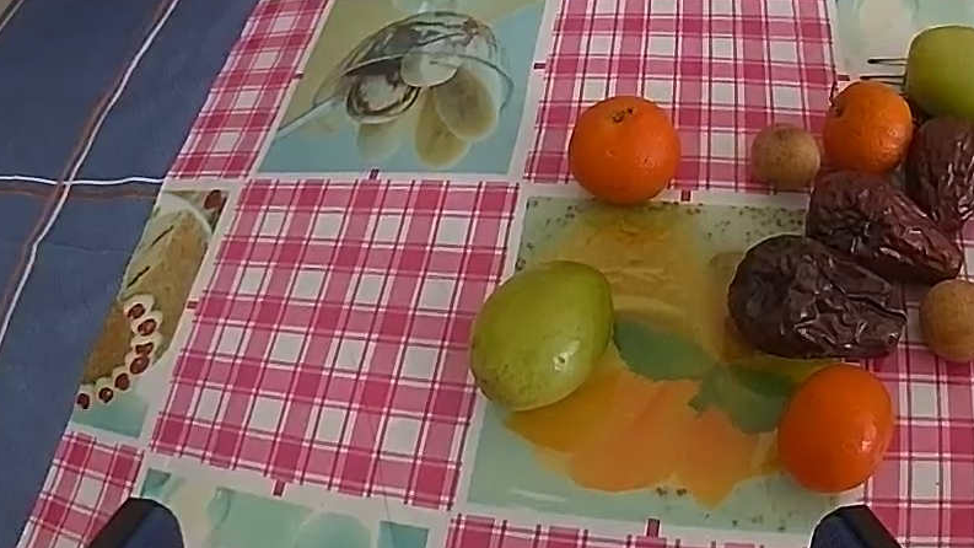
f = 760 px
Operator: Would the gripper, opening to 28 mm, be wide enough for the green fruit at <542, 336>?
Robot: Nope.
Operator: Which way across the photo must the dark wrinkled date at <816, 301> be dragged so that it reaches the green fruit at <542, 336>? Answer right or left.
Robot: Left.
